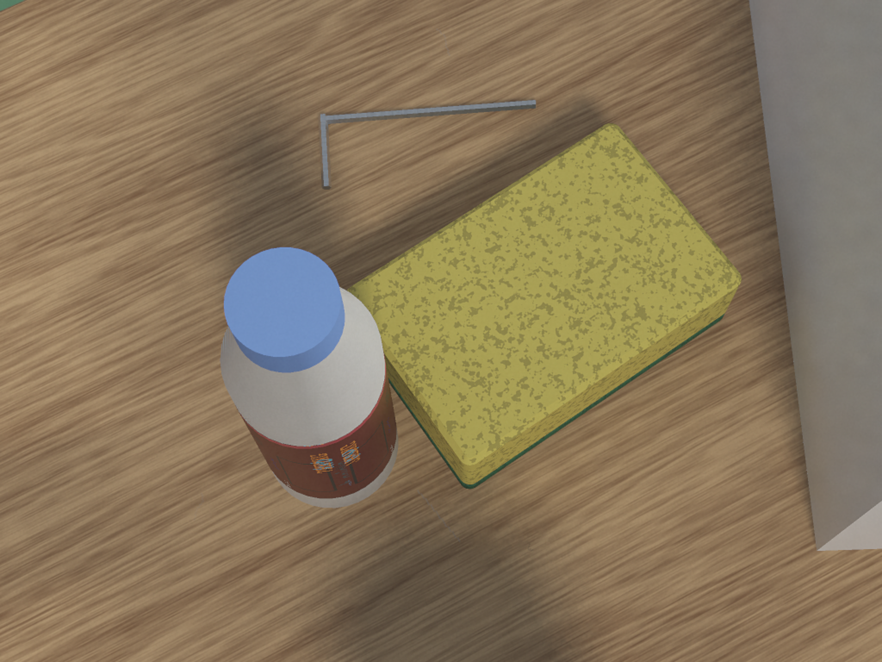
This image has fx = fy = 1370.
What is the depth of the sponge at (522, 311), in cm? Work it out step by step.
Actual size ≈ 11.8 cm
Edge pixels: (399, 396), (682, 203)
Apparent size = √((682 − 399)² + (396 − 203)²) = 343 px
Distance from the camera = focal length × actual size / apparent size = 1370 × 11.8 / 343 = 47.1 cm
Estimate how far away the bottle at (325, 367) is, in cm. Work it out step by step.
Actual size ≈ 4.4 cm
Edge pixels: (240, 413), (380, 339)
Apparent size = √((380 − 240)² + (413 − 339)²) = 158 px
Distance from the camera = focal length × actual size / apparent size = 1370 × 4.4 / 158 = 38.2 cm
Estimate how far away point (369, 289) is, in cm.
46.3
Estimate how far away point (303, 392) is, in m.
0.37
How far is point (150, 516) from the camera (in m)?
0.48
